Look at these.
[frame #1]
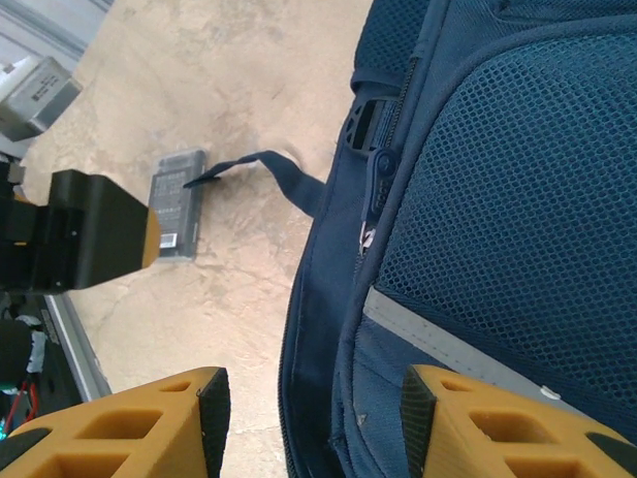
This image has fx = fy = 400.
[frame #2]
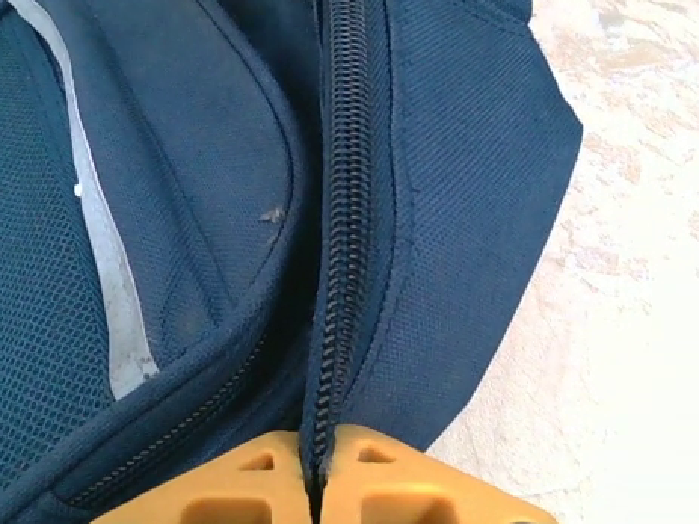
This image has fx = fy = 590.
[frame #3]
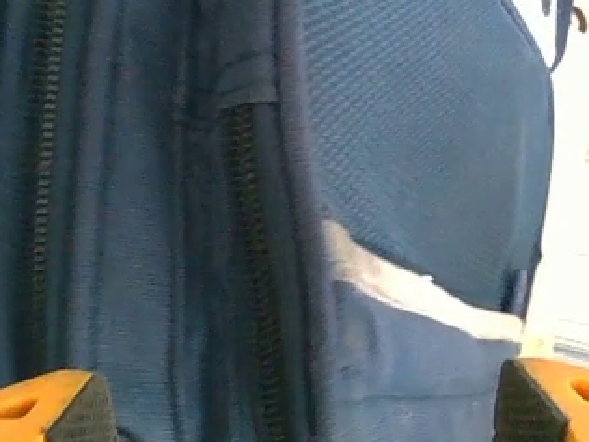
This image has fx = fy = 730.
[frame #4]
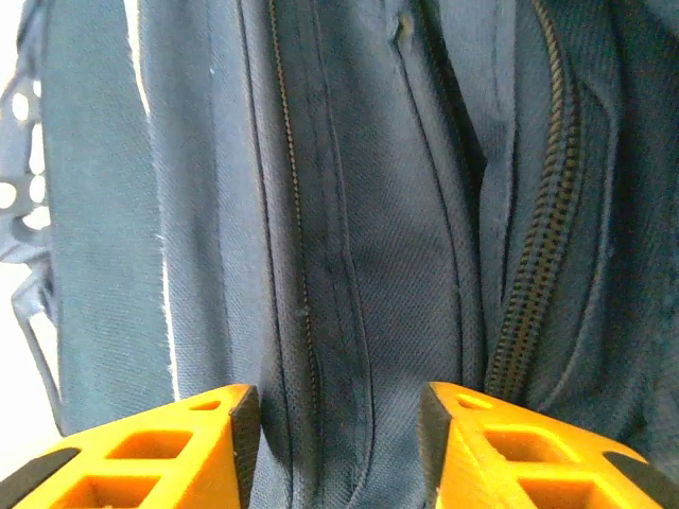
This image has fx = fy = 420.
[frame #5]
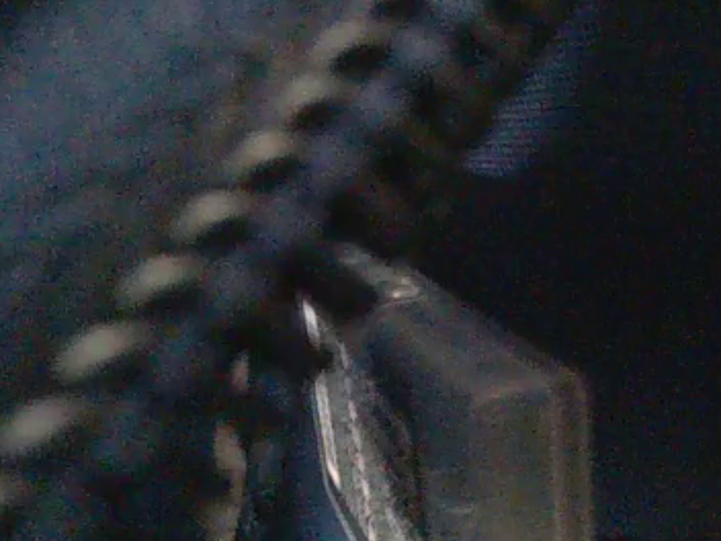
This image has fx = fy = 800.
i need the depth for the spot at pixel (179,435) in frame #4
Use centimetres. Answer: approximately 7.2 centimetres
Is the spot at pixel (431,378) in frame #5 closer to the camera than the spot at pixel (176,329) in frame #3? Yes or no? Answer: yes
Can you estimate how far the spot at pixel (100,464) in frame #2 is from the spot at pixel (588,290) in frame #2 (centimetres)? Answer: approximately 16.2 centimetres
